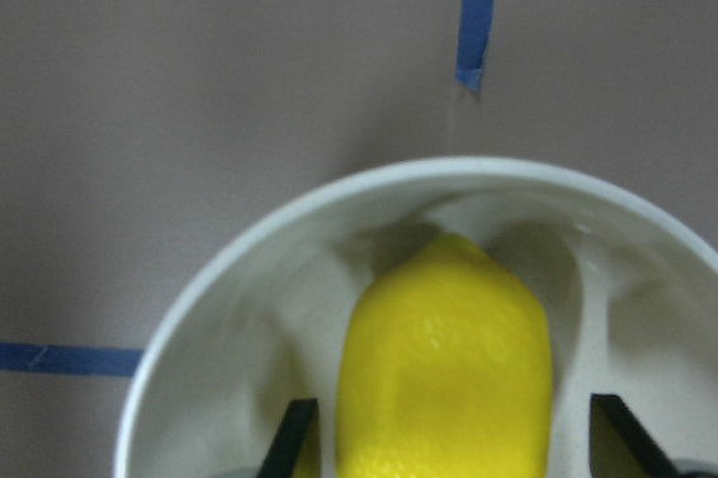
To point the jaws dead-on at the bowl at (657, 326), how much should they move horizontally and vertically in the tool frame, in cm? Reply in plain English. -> The sideways and vertical offset from the gripper's axis to the bowl at (657, 326) is 5.8 cm right and 2.4 cm up.
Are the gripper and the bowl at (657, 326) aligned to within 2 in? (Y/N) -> N
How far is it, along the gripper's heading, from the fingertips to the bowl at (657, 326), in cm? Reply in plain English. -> The approach-axis offset between the TCP and the bowl at (657, 326) is 0.9 cm.
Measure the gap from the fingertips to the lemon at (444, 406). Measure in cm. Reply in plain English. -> The gap between the jaw tips and the lemon at (444, 406) is about 2.7 cm.
